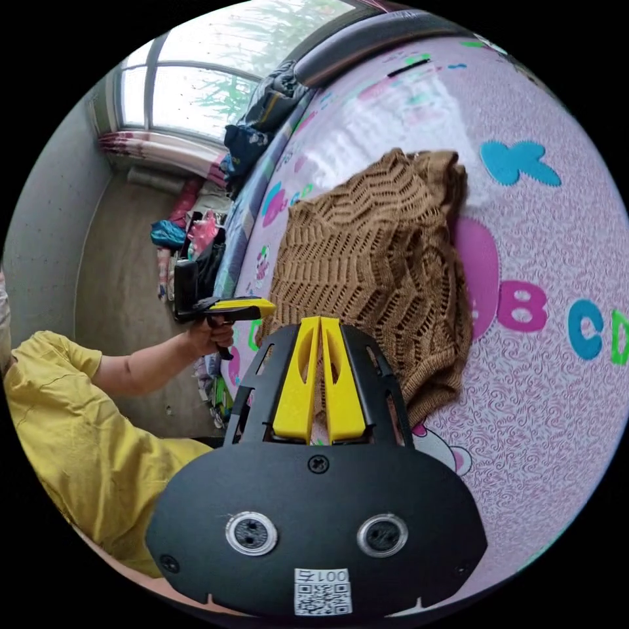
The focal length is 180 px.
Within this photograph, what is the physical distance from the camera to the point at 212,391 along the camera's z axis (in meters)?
2.785

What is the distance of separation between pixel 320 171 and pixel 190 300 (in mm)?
398

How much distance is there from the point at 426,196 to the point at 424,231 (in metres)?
0.040

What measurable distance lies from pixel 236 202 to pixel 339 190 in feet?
3.705

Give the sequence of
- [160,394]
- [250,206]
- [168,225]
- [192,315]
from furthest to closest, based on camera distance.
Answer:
[160,394] > [168,225] > [250,206] > [192,315]

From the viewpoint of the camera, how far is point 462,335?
0.118m

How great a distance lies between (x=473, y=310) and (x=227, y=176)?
1.568 meters

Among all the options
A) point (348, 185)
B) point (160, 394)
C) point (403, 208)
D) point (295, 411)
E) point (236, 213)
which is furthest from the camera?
point (160, 394)

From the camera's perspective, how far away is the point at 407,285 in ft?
0.467

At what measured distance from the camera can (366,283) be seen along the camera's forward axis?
163 millimetres

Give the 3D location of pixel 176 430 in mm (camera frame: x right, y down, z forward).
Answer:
(-2793, 2180, 2649)

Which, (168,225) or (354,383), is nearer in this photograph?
(354,383)

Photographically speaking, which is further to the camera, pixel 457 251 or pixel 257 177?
pixel 257 177

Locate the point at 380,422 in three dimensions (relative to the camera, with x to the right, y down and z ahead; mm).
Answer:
(24, 38, 60)

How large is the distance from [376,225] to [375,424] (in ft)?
0.552

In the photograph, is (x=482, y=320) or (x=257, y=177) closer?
(x=482, y=320)

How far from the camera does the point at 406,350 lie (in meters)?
0.142

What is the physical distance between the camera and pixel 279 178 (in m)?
0.578

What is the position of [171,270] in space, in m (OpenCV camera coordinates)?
(-1.986, -0.688, 2.008)

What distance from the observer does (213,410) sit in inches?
111.64

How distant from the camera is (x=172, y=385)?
2.553 m

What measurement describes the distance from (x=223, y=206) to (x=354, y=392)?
287.7 centimetres

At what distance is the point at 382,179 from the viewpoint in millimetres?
170
